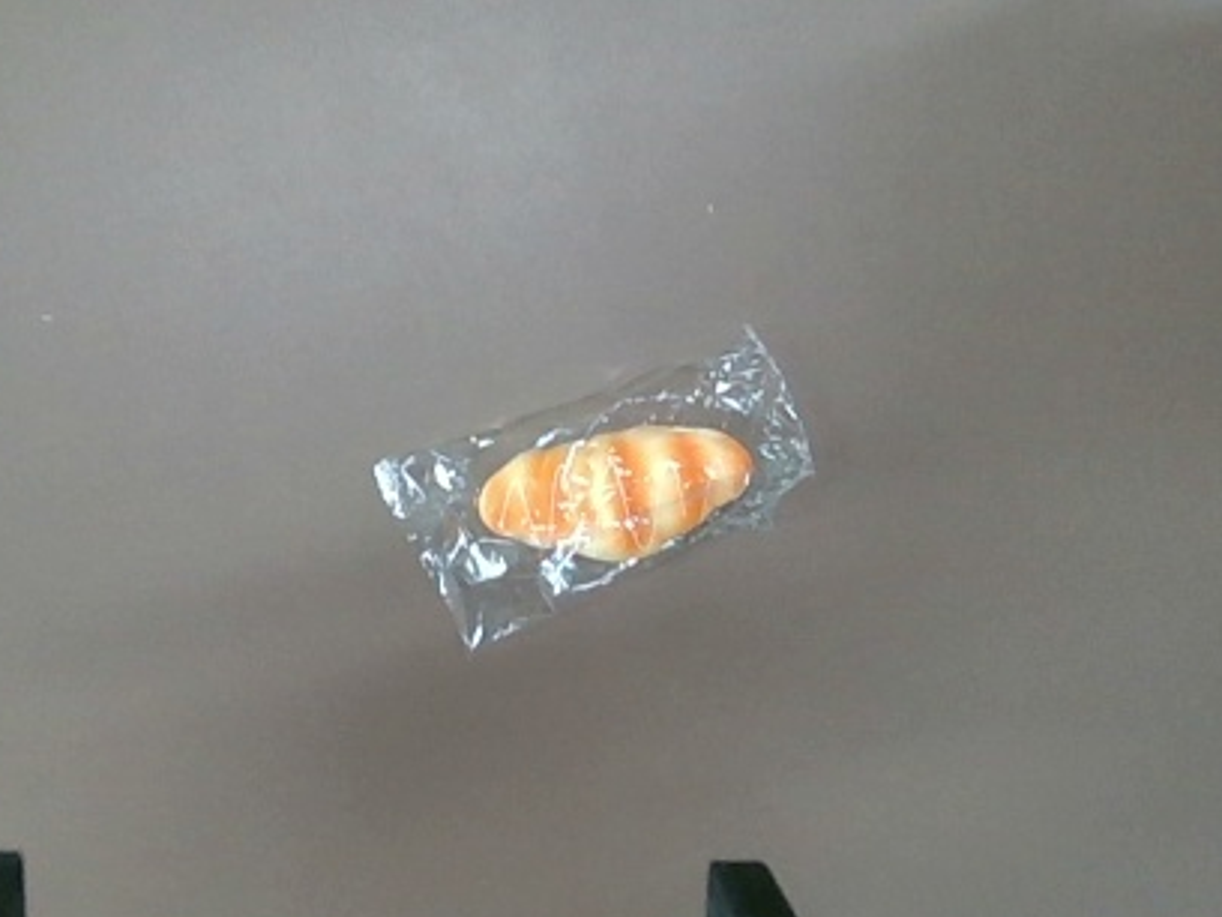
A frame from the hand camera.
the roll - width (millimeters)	63
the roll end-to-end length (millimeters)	134
